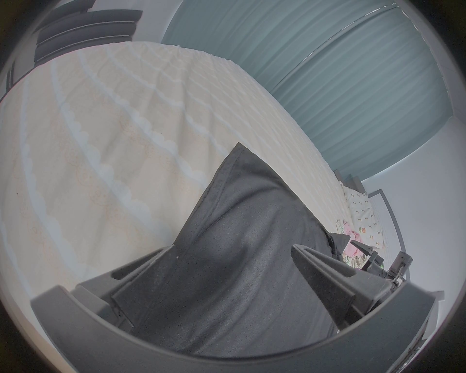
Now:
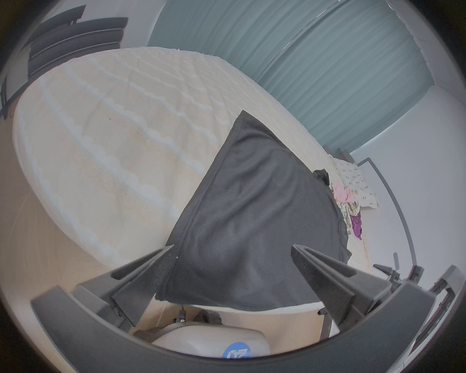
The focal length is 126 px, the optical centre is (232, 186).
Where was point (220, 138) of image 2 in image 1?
[173, 224]
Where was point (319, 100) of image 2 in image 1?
[338, 120]
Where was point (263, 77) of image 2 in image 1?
[280, 88]
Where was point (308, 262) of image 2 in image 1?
on the gripper
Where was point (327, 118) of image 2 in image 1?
[343, 141]
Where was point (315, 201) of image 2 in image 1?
hidden
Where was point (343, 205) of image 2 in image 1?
[350, 258]
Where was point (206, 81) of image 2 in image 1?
[195, 90]
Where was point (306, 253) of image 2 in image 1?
on the gripper
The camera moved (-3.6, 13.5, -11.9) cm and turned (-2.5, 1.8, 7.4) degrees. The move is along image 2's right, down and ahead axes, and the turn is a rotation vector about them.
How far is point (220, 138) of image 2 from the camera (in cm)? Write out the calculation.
In image 1: (173, 224)
Lens distortion: too large to triangulate
Depth ≈ 23.8 cm
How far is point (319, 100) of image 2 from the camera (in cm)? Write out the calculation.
In image 1: (338, 120)
Lens distortion: too large to triangulate
Depth ≈ 113.2 cm
